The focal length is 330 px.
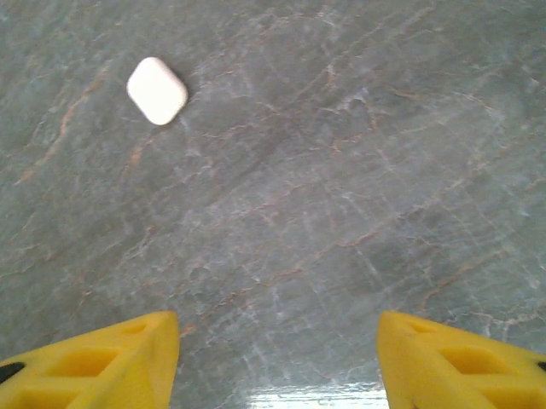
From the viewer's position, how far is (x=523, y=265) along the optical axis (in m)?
0.197

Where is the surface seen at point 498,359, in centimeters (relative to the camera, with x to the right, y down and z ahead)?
(4.4, 3.1, 6.6)

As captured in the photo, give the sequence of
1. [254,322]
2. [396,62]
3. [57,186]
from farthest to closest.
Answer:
[57,186] > [254,322] > [396,62]

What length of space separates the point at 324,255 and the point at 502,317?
4.52 inches

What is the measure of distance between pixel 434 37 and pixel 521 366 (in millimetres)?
223

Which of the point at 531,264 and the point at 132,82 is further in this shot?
the point at 132,82

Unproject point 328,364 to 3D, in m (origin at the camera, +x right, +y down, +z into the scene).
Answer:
(0.038, 0.117, 0.238)

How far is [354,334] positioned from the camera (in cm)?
23.3

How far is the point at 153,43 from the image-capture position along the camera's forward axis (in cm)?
31.8

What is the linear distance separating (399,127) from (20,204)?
1.365 ft

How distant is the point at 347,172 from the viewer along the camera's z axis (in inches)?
9.46

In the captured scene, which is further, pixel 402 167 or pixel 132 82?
pixel 132 82

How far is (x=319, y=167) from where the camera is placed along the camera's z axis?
0.815ft

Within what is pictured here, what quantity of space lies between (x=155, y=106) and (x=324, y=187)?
6.46 inches

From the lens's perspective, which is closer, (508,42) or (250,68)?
(508,42)

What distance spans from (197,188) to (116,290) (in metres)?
0.133

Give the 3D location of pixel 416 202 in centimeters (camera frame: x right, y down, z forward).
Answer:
(9.3, 0.0, 22.2)

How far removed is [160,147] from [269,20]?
0.145 m

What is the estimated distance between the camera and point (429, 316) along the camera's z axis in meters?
0.215

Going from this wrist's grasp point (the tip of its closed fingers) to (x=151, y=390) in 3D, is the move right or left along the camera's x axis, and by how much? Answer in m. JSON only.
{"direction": "left", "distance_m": 0.029}

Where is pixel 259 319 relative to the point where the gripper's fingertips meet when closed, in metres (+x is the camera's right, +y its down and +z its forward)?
(-0.013, 0.057, 0.167)

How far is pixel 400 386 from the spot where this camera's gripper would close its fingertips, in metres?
0.034

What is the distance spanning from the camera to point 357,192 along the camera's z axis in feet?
0.777

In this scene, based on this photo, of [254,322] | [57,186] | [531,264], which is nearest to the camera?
[531,264]

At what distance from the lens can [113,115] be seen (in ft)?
1.091

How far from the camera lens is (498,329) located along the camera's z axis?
20.0cm

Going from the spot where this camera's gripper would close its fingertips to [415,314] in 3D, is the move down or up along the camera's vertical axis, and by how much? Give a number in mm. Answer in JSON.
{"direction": "down", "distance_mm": 39}
